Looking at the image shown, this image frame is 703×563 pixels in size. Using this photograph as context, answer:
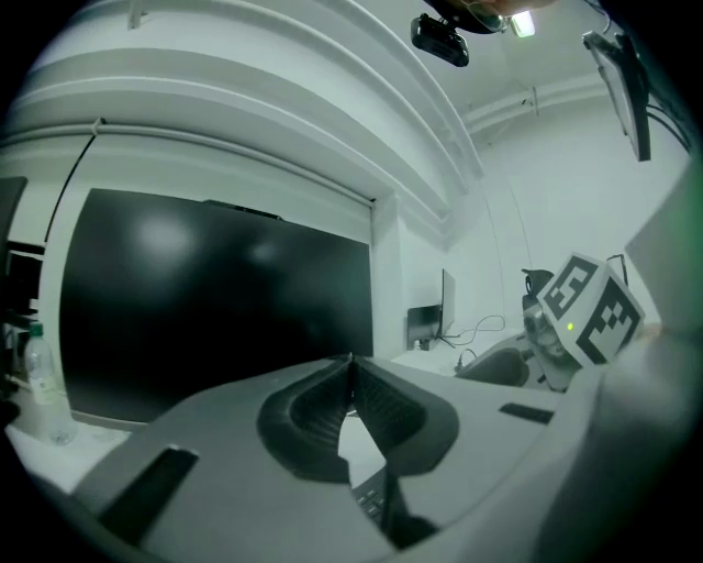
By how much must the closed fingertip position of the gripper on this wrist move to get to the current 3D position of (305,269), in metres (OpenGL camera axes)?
(-0.082, 0.068, -0.154)

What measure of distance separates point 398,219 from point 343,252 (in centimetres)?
84.3

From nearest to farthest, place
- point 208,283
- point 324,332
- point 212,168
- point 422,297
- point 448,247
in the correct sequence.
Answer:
point 208,283 → point 324,332 → point 212,168 → point 422,297 → point 448,247

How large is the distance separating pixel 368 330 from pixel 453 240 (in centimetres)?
176.9

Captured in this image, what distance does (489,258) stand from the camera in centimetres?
137.7

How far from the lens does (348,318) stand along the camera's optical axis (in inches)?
12.01

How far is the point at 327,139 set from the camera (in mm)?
688

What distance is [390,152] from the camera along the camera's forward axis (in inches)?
36.25

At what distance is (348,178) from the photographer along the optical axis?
92.0 centimetres

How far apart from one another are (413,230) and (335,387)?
128.2 centimetres

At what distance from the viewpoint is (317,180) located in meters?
0.86

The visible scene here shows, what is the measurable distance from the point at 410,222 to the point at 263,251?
1.17m

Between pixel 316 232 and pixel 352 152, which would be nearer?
pixel 316 232

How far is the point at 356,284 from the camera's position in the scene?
331 millimetres

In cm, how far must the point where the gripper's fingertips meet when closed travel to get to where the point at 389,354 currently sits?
94.4

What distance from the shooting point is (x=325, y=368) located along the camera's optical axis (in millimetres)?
85

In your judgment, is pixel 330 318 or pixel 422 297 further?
pixel 422 297

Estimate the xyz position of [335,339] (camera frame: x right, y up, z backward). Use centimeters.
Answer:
(-2.8, -10.6, -28.0)

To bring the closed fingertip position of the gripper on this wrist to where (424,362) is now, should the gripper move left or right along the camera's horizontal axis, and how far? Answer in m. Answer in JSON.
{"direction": "right", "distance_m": 0.339}

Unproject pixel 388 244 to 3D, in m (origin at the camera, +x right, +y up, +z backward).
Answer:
(0.238, 0.222, -1.047)

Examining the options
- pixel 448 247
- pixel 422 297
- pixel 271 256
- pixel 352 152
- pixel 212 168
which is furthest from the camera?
pixel 448 247

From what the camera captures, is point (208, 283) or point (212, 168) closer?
point (208, 283)

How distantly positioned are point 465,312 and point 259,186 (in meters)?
1.94

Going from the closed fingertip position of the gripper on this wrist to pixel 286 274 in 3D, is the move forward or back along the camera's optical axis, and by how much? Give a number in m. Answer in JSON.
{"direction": "forward", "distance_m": 0.131}

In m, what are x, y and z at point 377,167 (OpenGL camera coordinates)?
(0.166, 0.717, -0.945)

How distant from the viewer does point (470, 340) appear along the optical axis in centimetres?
99.4

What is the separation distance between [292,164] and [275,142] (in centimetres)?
15.1
